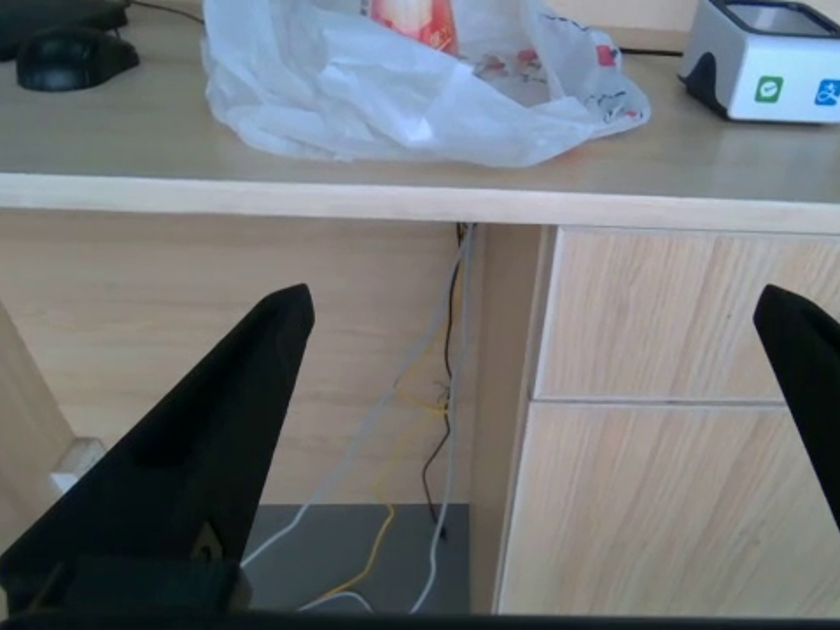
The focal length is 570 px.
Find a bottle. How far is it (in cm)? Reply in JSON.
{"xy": [424, 27], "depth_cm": 36.6}
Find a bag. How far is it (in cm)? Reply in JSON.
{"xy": [328, 90], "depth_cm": 25.2}
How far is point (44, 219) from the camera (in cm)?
78.4
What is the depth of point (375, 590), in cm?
106.9
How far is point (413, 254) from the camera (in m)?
0.822
